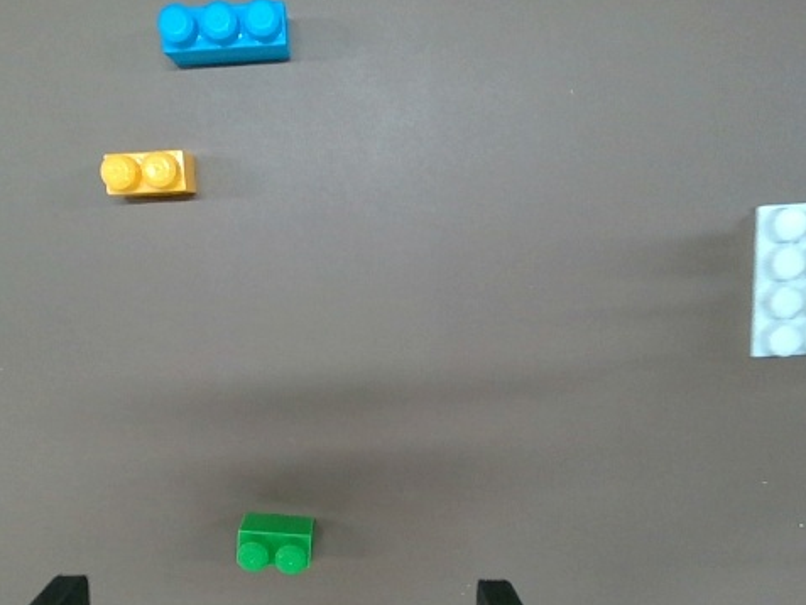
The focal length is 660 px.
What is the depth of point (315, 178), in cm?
54.3
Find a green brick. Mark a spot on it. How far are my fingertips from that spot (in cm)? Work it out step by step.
Where the fingertips would meet: at (286, 593), depth ≈ 16.4 cm
Green brick: at (272, 539), depth ≈ 55.4 cm
Ahead = object depth − fingertip depth = 55.4 − 16.4 = 39.0 cm
Right of the fingertips ≈ -3.6 cm
Down from the fingertips ≈ 10.2 cm
Straight-line distance = √(ahead² + right² + down²) = √(39.0² + (-3.6)² + 10.2²) = 40.5 cm
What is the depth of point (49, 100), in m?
0.538
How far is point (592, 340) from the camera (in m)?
0.558
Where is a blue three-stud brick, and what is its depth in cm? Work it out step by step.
Location: (218, 32)
Edge pixels: (162, 36), (286, 27)
Size in the image = √((286 − 162)² + (36 − 27)²) = 124 px
True size ≈ 9.3 cm
Depth = focal length × true size / size in the image = 660 × 9.3 / 124 = 49.5 cm
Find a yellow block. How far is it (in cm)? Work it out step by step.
Location: (129, 173)
Edge pixels: (102, 177), (193, 172)
Size in the image = √((193 − 102)² + (177 − 172)²) = 91 px
True size ≈ 6.9 cm
Depth = focal length × true size / size in the image = 660 × 6.9 / 91 = 50.0 cm
